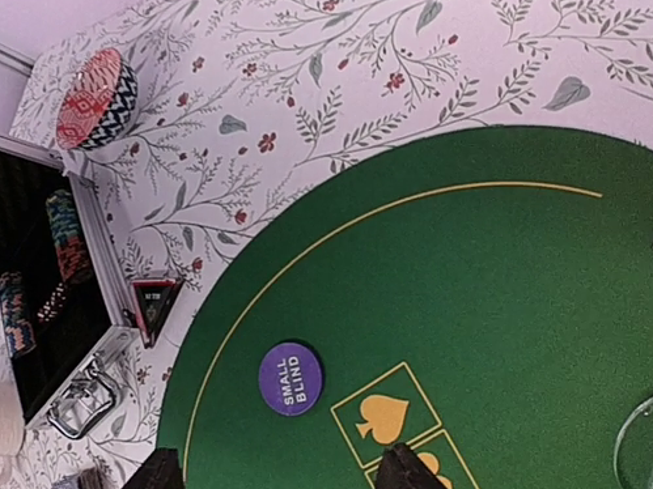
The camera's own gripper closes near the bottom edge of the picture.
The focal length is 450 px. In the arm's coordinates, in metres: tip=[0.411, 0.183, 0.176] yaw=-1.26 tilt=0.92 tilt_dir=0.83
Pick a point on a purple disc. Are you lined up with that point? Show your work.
Purple disc: pixel (291, 378)
Spot straight below the gripper: (440, 409)
Offset right in the picture: about -0.092 m
Offset up in the picture: about 0.023 m
Picture right, in the arm's axes = (cos(yaw), sin(yaw)) = (cos(-1.26), sin(-1.26)) = (0.306, -0.952)
Picture up, in the arm's axes = (-sin(yaw), cos(yaw)) = (0.952, 0.306)
Move = offset right * picture right + offset up * picture up = -0.092 * (0.306, -0.952) + 0.023 * (0.952, 0.306) = (-0.006, 0.095) m
Goal = tip + move = (0.411, 0.183) + (-0.006, 0.095) = (0.405, 0.278) m
Distance to move = sqrt((-0.006)^2 + 0.095^2) = 0.095 m
Lined up (within 0.02 m)? 0.095 >= 0.02, so no
